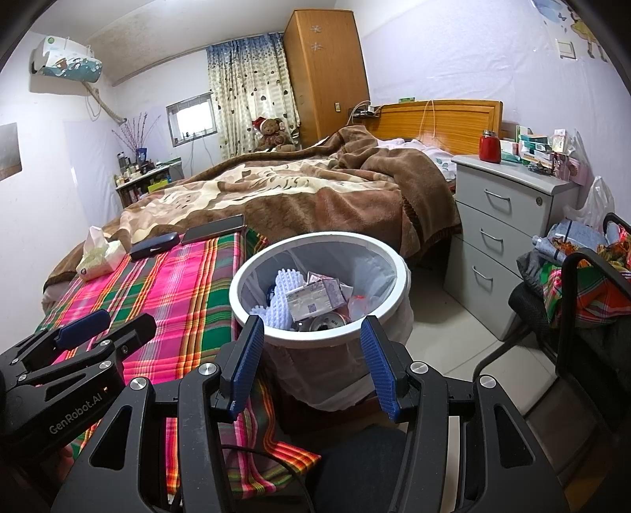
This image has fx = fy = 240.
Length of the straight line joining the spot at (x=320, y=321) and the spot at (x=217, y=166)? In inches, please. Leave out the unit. 62.3
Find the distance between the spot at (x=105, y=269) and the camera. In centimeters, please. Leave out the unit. 44.3
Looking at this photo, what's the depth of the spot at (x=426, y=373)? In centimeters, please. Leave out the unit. 7.2
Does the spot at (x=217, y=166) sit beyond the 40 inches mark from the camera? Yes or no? Yes
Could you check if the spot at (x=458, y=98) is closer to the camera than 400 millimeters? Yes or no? No
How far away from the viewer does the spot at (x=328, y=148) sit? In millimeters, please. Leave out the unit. 1512
